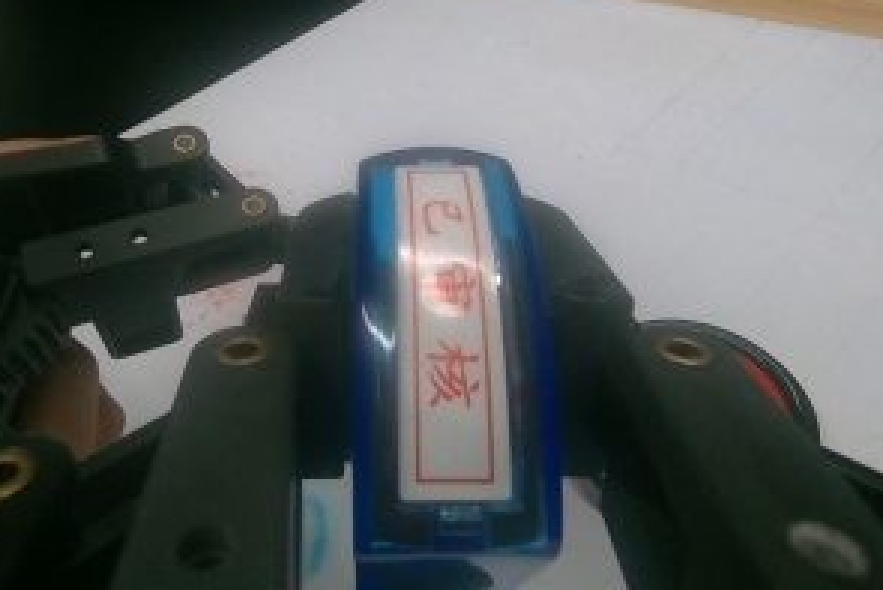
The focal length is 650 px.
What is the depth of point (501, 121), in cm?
35.4
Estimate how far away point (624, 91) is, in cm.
35.4
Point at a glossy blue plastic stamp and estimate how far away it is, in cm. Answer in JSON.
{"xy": [456, 417], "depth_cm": 7.4}
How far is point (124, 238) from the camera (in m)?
0.12
